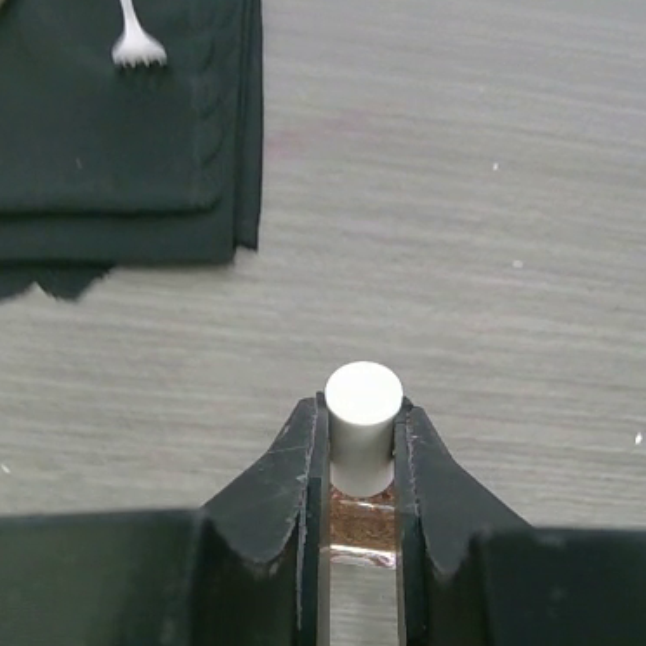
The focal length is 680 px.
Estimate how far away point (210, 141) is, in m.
0.306
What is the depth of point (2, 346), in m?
0.241
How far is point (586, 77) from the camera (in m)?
0.388
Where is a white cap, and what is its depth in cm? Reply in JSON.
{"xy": [362, 389], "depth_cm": 13.3}
